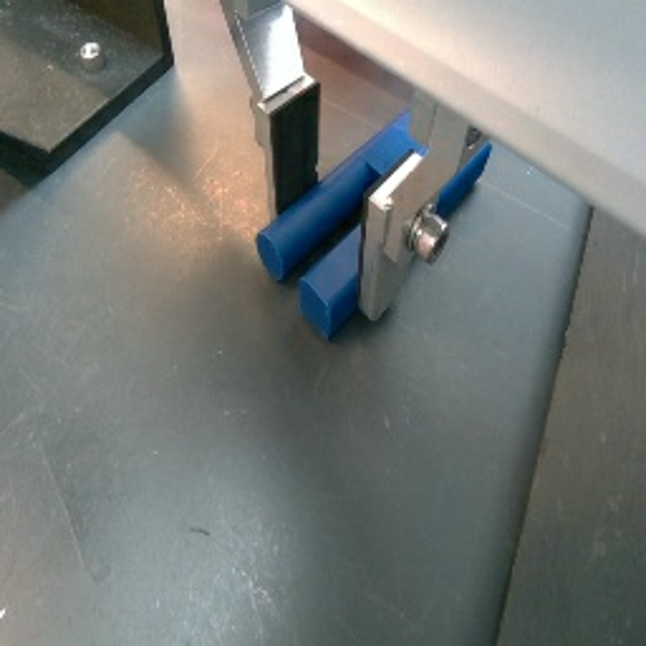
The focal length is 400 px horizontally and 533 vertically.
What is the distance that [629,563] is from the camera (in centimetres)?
8.8

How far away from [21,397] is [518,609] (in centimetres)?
15.2

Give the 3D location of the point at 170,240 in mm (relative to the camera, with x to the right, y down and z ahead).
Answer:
(-58, -24, 156)

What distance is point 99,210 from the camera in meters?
0.161

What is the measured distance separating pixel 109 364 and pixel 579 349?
0.514 feet

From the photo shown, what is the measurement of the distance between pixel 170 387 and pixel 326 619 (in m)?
0.071

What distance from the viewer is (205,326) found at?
0.140 metres

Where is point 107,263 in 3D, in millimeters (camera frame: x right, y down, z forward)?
(-80, -17, 150)

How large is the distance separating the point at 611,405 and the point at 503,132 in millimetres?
80

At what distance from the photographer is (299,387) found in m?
0.132

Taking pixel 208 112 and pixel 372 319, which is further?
pixel 208 112

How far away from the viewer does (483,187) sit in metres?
0.179

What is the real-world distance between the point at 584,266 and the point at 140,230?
0.571 feet

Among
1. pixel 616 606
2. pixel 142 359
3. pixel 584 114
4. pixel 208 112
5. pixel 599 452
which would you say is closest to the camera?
pixel 584 114

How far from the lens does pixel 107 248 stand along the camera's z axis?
6.01 inches

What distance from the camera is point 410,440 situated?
0.126 metres

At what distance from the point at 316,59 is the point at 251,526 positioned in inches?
7.34

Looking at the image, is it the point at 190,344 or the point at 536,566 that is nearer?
the point at 536,566

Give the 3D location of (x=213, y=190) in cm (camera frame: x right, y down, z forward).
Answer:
(-4.4, -4.3, 16.9)

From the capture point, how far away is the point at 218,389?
13.0 cm

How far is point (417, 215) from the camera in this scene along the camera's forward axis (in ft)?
0.364

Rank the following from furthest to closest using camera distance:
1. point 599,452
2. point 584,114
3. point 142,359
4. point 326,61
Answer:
point 326,61
point 142,359
point 599,452
point 584,114

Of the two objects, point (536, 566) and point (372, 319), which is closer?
point (536, 566)
